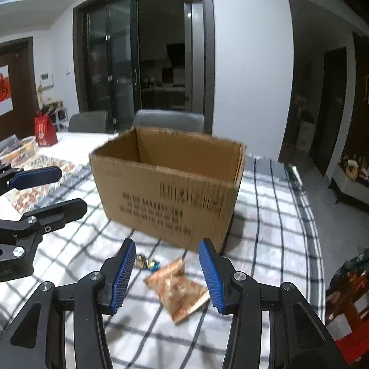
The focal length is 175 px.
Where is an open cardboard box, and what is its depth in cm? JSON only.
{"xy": [170, 181], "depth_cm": 21.4}
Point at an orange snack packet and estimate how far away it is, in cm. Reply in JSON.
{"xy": [179, 287], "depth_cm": 20.8}
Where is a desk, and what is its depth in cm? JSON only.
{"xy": [272, 227], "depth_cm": 32.3}
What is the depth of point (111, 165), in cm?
24.7
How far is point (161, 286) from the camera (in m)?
0.216
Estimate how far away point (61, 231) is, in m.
0.328
